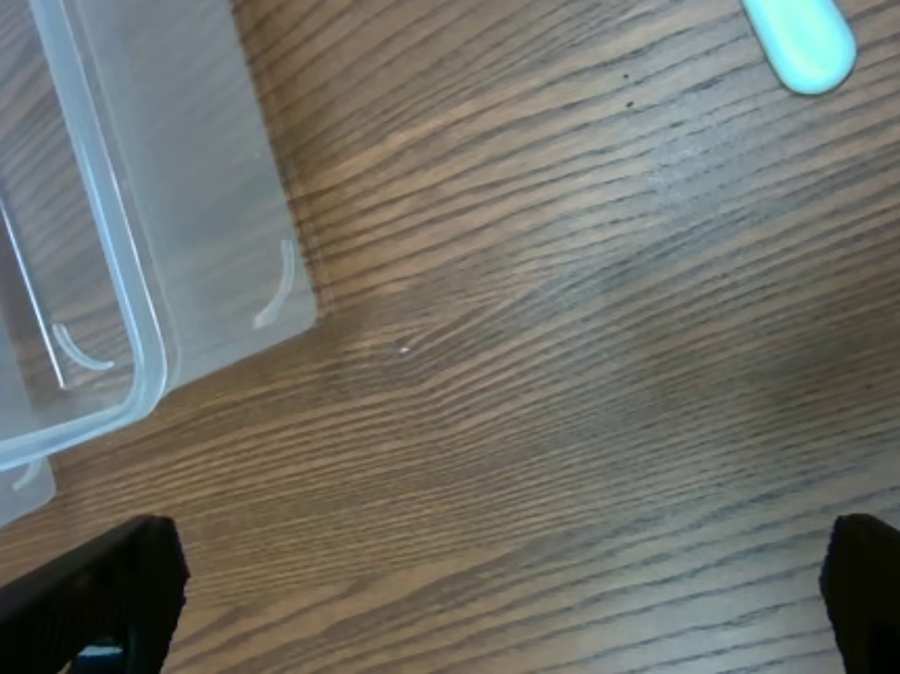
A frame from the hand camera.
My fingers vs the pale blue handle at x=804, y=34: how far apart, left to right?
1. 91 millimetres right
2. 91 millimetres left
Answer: 1
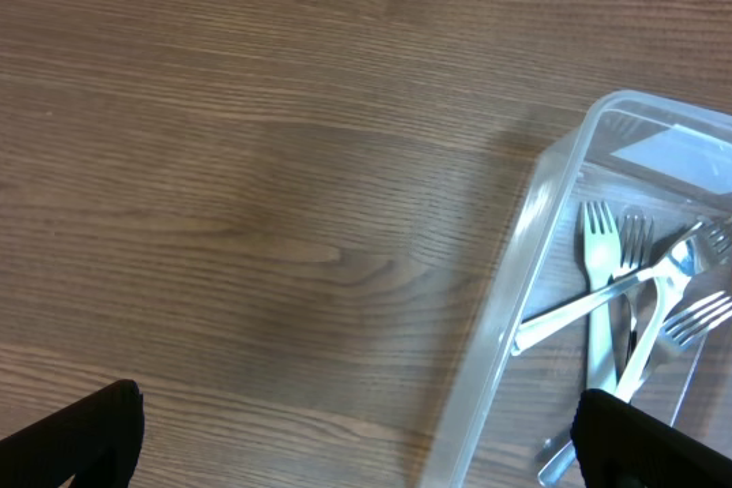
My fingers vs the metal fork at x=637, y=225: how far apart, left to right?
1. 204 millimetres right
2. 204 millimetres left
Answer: 1
